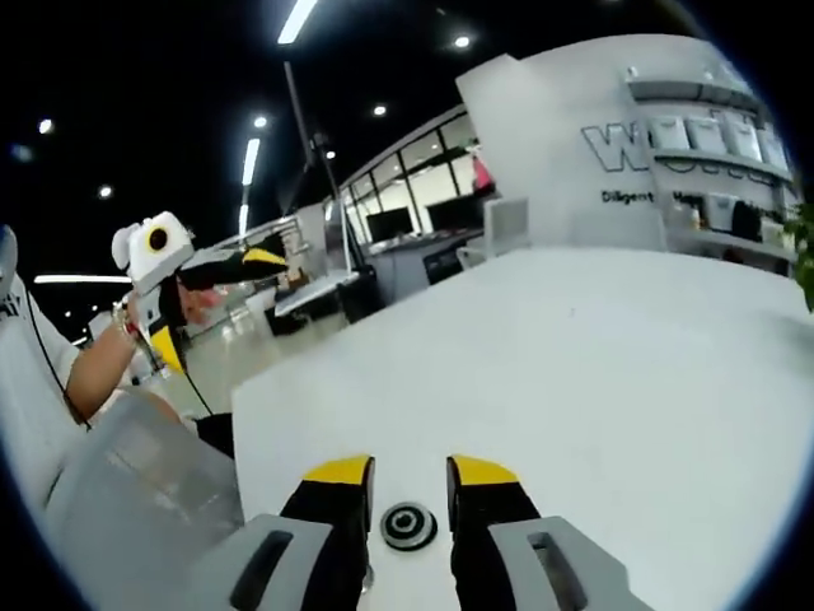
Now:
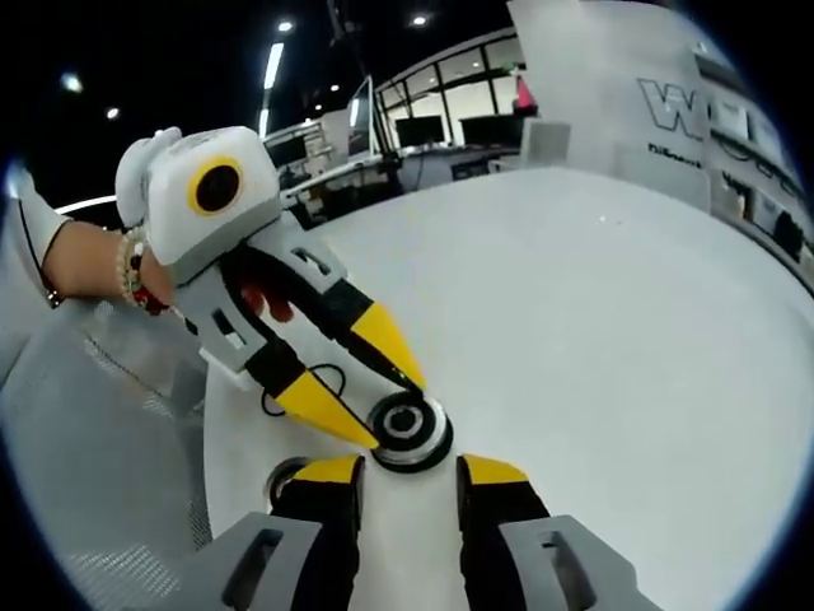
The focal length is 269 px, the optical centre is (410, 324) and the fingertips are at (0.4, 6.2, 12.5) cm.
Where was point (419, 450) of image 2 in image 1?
[416, 537]
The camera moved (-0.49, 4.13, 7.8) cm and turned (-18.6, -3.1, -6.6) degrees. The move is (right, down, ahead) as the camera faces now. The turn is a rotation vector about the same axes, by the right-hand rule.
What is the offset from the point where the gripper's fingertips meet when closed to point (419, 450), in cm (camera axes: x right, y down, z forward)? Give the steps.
Same point in image 1: (416, 537)
Lens distortion: too large to triangulate
Estimated depth ≈ 11.3 cm
Right of the camera ≈ 0.4 cm
Down from the camera ≈ 5.8 cm
From the fingertips = (right, down, depth) - fingertips = (0.4, 5.8, 11.3) - (0.4, 6.2, 12.5) = (0.0, -0.4, -1.2) cm
Would the fingertips close on that exact spot? yes
